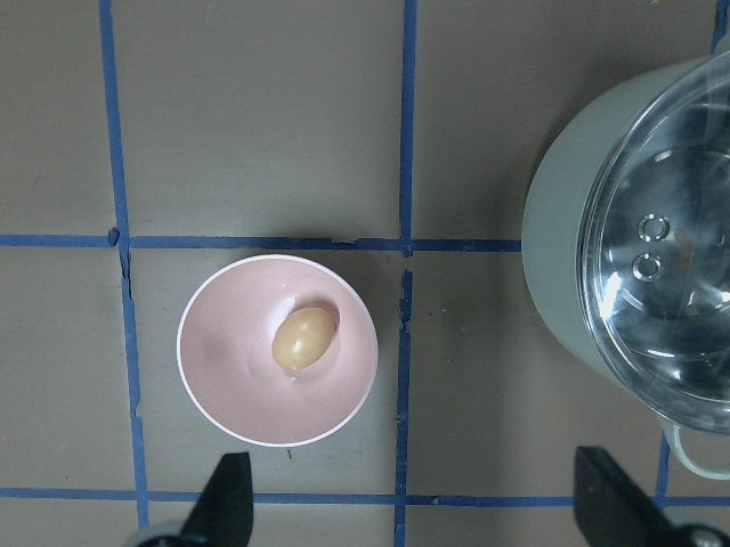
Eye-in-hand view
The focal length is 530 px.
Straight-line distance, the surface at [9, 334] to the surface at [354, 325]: 30.2 cm.
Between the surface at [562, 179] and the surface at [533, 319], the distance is 14.5 cm.
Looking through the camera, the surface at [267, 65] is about 41.6 cm away.
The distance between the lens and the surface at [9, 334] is 45.8 cm.
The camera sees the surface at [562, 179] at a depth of 35.1 cm.
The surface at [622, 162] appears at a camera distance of 30.3 cm.
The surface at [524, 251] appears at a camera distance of 41.7 cm.
